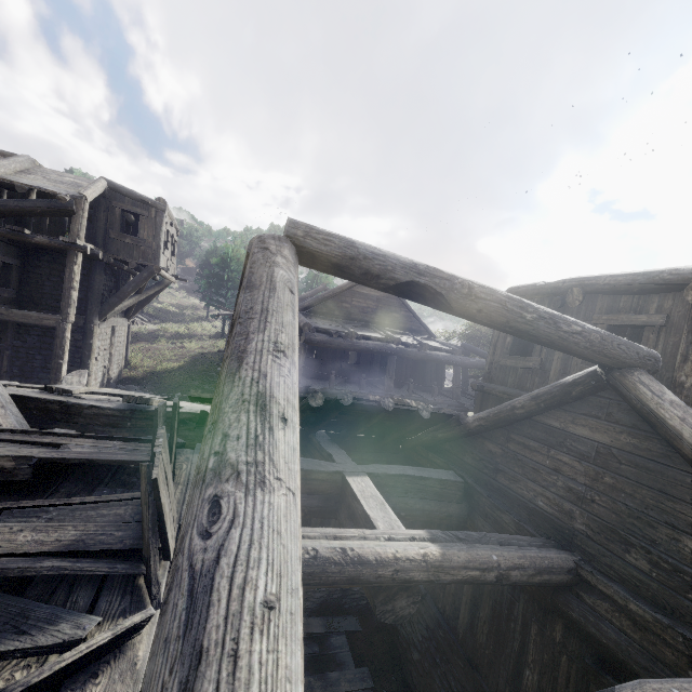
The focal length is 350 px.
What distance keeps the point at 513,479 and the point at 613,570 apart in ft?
5.63

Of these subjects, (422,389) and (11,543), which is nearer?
(11,543)

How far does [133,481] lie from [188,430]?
11.7ft

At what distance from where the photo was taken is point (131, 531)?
261 centimetres

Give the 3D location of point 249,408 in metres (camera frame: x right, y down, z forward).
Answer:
(-0.43, 0.28, 1.55)

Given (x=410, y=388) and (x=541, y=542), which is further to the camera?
(x=410, y=388)

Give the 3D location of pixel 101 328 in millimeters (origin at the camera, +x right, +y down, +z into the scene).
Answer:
(-10744, -783, 15180)

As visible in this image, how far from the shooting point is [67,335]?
1246 centimetres

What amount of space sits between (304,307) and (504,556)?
573 inches

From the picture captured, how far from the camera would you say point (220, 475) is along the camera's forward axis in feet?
4.29

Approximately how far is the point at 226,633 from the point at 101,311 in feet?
56.5

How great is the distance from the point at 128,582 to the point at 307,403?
361 cm

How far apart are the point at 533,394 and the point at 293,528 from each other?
5.39 metres

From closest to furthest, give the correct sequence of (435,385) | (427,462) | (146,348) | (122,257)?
(427,462)
(122,257)
(435,385)
(146,348)

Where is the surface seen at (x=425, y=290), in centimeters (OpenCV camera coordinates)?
(88, -62, 383)

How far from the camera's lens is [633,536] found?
13.1ft

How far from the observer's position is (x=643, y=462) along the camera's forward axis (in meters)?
4.09

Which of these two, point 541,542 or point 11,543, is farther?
point 541,542

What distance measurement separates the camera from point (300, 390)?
14688 millimetres

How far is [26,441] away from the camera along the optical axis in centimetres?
363

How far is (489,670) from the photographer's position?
5.55m

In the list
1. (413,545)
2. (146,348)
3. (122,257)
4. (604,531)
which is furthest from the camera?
(146,348)

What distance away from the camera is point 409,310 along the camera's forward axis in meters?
19.6
